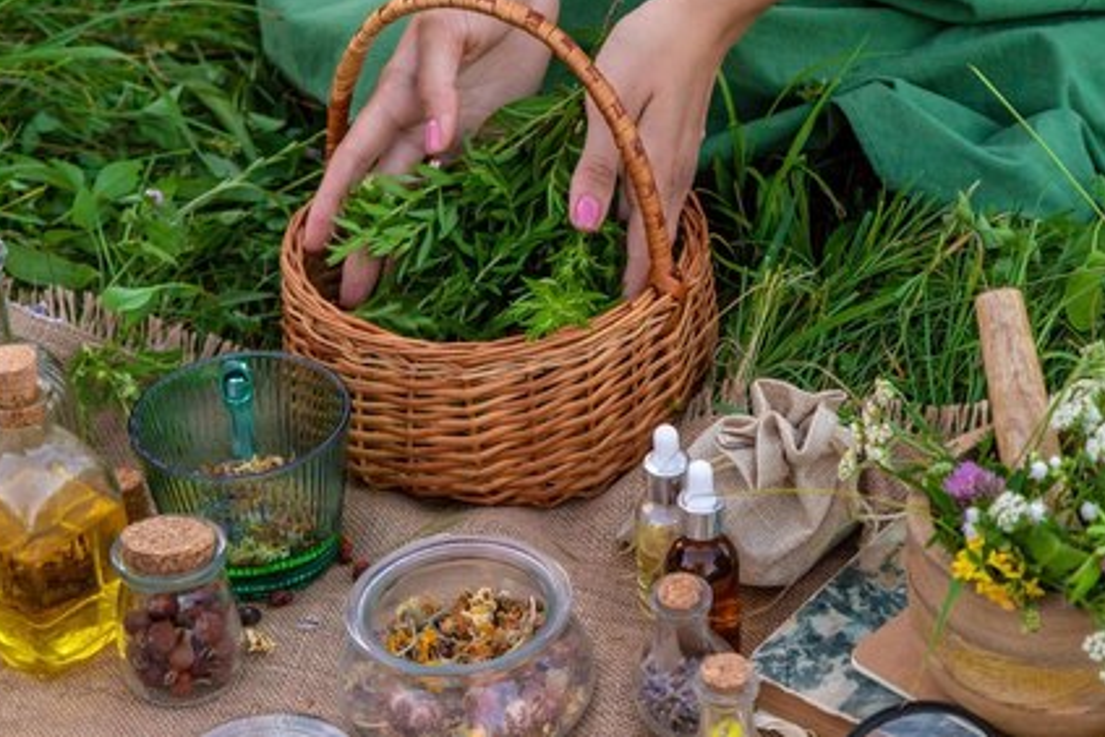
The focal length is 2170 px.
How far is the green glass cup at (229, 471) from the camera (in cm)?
211.3
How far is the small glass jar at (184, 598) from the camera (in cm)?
191.8
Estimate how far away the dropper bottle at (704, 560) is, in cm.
190.3
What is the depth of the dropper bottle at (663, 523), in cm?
199.2
